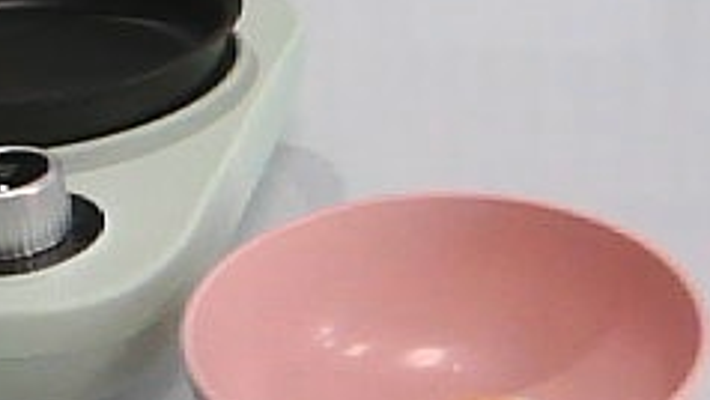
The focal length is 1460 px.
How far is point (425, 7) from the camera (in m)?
0.75
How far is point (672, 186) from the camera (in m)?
0.57
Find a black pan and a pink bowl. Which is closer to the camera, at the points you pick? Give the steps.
Black pan: pixel (28, 40), depth ~ 55.5 cm
Pink bowl: pixel (380, 314), depth ~ 42.1 cm
Depths: 42.1 < 55.5
Closer to the camera: pink bowl
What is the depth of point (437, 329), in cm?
42.4
